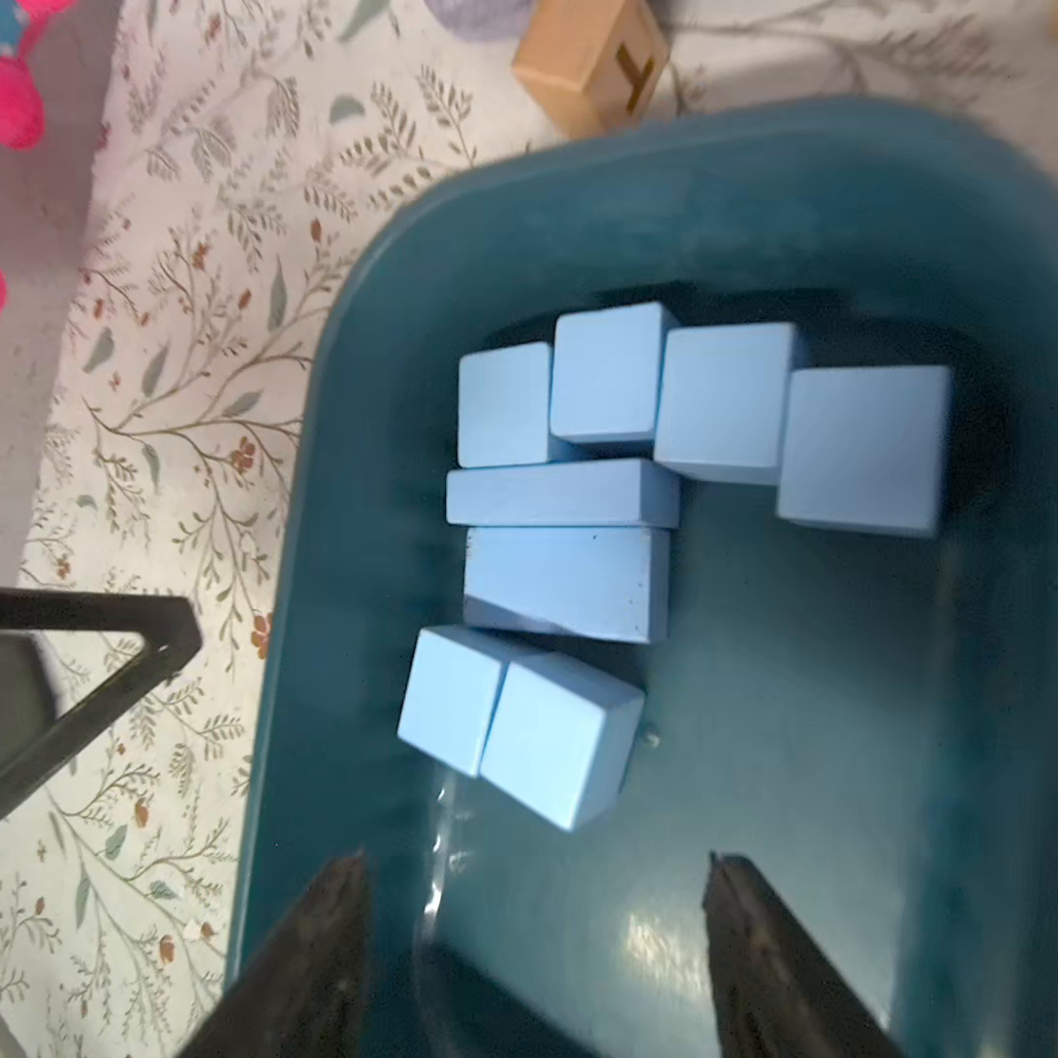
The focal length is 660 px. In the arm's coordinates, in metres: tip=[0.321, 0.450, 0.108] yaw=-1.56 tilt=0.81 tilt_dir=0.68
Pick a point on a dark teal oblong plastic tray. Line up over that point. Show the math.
Dark teal oblong plastic tray: pixel (868, 741)
Where the gripper would land: (735, 777)
Gap right in the picture ≈ 0.032 m
Gap up in the picture ≈ 0.012 m
Picture right, in the arm's axes = (cos(yaw), sin(yaw)) = (cos(-1.56), sin(-1.56)) = (0.011, -1.000)
Picture up, in the arm's axes = (-sin(yaw), cos(yaw)) = (1.000, 0.011)
Move = gap right × picture right + gap up × picture up = 0.032 × (0.011, -1.000) + 0.012 × (1.000, 0.011) = (0.012, -0.032) m
New position = tip + move = (0.321, 0.450) + (0.012, -0.032) = (0.333, 0.418) m
Length of the move = √(0.012² + (-0.032)²) = 0.034 m
Lined up already (within 0.02 m)? 0.034 ≥ 0.02, so no
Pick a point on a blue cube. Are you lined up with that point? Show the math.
Blue cube: pixel (731, 367)
Where the gripper would land: (735, 777)
Gap right in the picture ≈ 0.013 m
Gap up in the picture ≈ 0.091 m
Picture right, in the arm's axes = (cos(yaw), sin(yaw)) = (cos(-1.56), sin(-1.56)) = (0.011, -1.000)
Picture up, in the arm's axes = (-sin(yaw), cos(yaw)) = (1.000, 0.011)
Move = gap right × picture right + gap up × picture up = 0.013 × (0.011, -1.000) + 0.091 × (1.000, 0.011) = (0.091, -0.012) m
New position = tip + move = (0.321, 0.450) + (0.091, -0.012) = (0.412, 0.438) m
Length of the move = √(0.091² + (-0.012)²) = 0.092 m
Lined up (within 0.02 m)? 0.092 ≥ 0.02, so no
